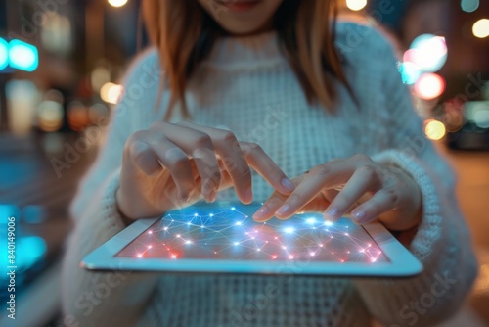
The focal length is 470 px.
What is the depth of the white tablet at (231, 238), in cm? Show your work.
Endpoints: (87, 255), (422, 264)
Real size ≈ 17.3 cm
Apparent size = √((422 − 87)² + (264 − 255)²) = 335 px
Distance = focal length × real size / apparent size = 470 × 17.3 / 335 = 24.3 cm
